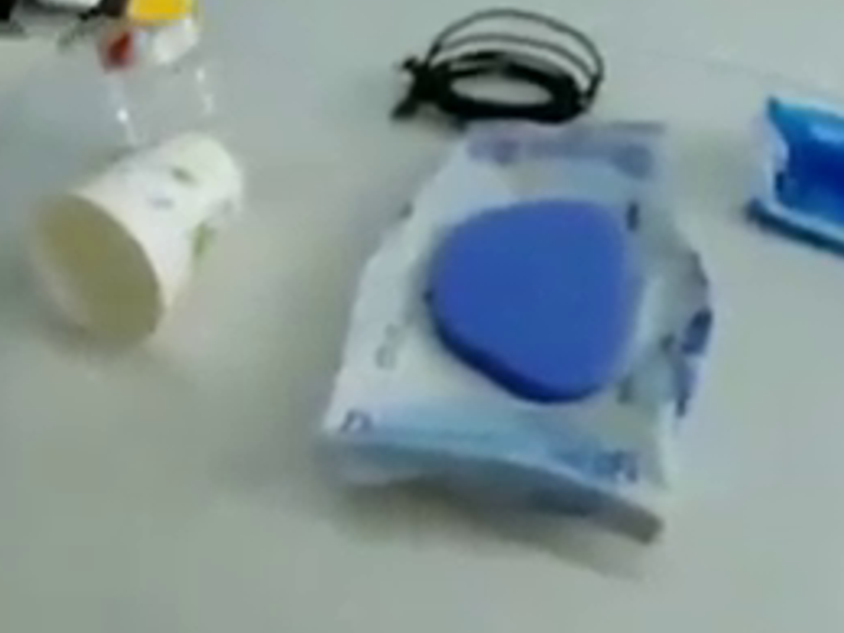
Operator: Swinging the camera to the right, is the bottle at [144, 66] lost from view earlier or later than the middle of the current shot?
Robot: earlier
Operator: Suppose another picture is butted against this photo's right edge. Is the white paper cup nearer that shared border than the opposite edge?
Robot: no
Operator: Measuring each object's horizontal distance from the right edge of the image, which is farther, the bottle at [144, 66] or the blue lid?
Robot: the bottle
Operator: Quick one: tapping the white paper cup to move it farther from the blue lid. left or right side, as seen in the image?
Robot: right
Operator: If y coordinates were measured upward from the bottom edge of the photo, which of the blue lid or the bottle at [144, 66] would have the larger y?
Robot: the bottle
